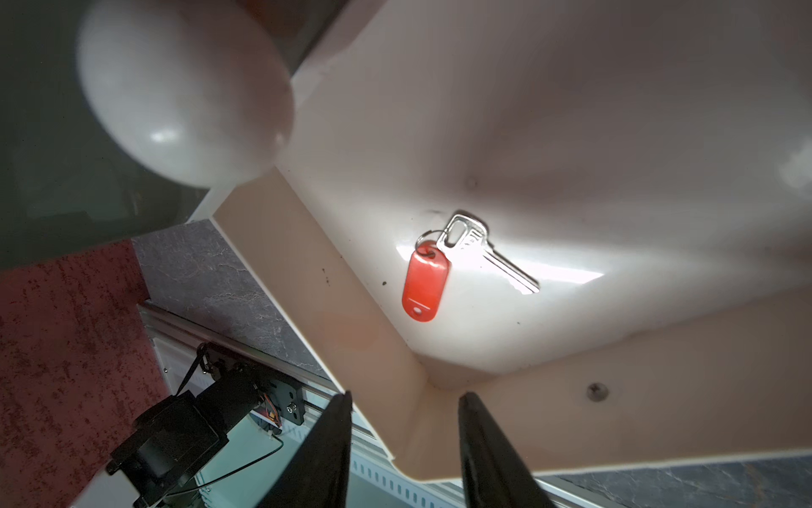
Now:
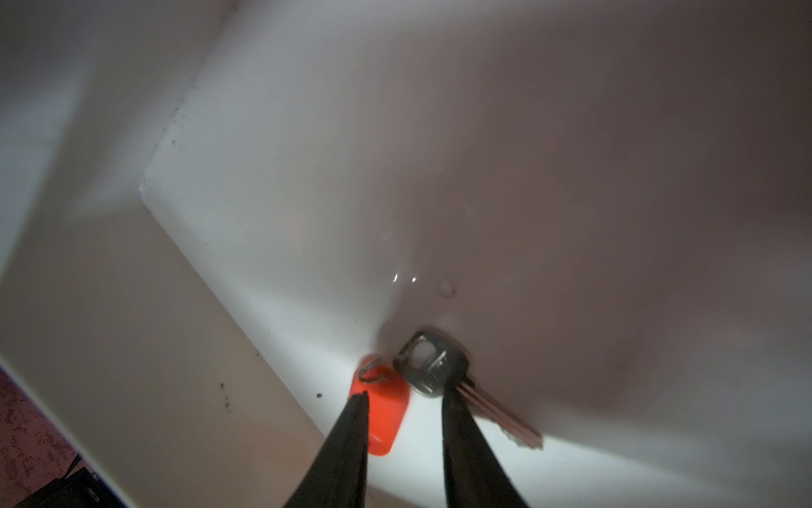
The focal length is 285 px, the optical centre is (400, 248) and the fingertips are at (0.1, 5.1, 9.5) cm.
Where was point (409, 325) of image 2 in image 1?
[448, 212]
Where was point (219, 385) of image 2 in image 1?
[321, 269]
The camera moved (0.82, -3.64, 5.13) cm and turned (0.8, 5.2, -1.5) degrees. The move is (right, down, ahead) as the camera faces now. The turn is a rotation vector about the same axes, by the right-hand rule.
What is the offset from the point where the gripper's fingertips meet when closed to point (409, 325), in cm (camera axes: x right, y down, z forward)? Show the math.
In image 1: (448, 212)
Lens distortion: small
With the camera's turn undone = (448, 212) rotated by (-0.8, -5.2, 1.5) degrees = (423, 217)
Shift in y = 217 - 325 = -108 px
Pixels from centre = 217 - 248 = -31 px
Depth = (focal length * move down - pixels from centre * move ahead) / shift = (285 * (-3.64) - (-31) * 5.13) / (-108) = (-1037.4 - (-159.03)) / (-108) = -878.37 / (-108) = 8.1 cm
Right of the camera = (x - centre x) * depth / focal length = (409 - 400) * 8.1 / 285 = 0.3 cm
Down from the camera = (y - centre y) * depth / focal length = (325 - 248) * 8.1 / 285 = 2.2 cm
From the fingertips = (right, down, depth) - fingertips = (0.3, 2.2, 8.1) - (0.1, 5.1, 9.5) = (0.2, -2.9, -1.4) cm
Between the fingers? no
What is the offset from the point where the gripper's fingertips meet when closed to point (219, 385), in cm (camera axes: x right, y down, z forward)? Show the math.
In image 1: (321, 269)
Lens distortion: small
With the camera's turn undone = (321, 269) rotated by (-0.8, -5.2, 1.5) degrees = (292, 271)
Shift in y = 271 - 385 = -114 px
Pixels from centre = 271 - 248 = 23 px
Depth = (focal length * move down - pixels from centre * move ahead) / shift = (285 * (-3.64) - 23 * 5.13) / (-114) = (-1037.4 - 117.99) / (-114) = -1155.39 / (-114) = 10.1 cm
Right of the camera ≈ -6.4 cm
Down from the camera ≈ 4.6 cm
From the fingertips = (right, down, depth) - fingertips = (-6.4, 4.6, 10.1) - (0.1, 5.1, 9.5) = (-6.5, -0.5, 0.6) cm
Between the fingers? no
